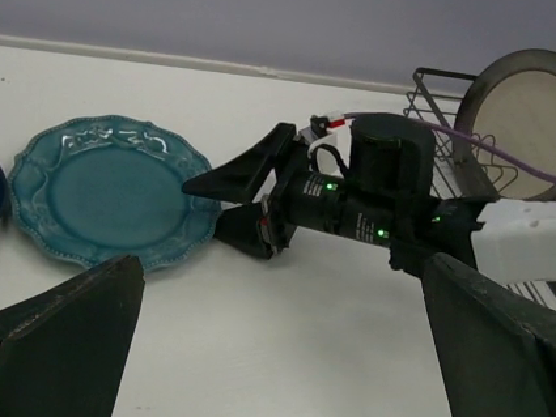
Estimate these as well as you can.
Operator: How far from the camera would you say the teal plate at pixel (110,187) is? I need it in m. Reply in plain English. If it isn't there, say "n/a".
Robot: Close to 0.531 m.
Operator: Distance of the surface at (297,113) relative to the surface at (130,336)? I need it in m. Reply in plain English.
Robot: About 0.614 m apart.
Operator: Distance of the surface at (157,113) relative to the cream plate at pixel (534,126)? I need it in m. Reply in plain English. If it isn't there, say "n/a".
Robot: Around 0.490 m, point to point.
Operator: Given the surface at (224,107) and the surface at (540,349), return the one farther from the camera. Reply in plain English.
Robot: The surface at (224,107) sits farther back.
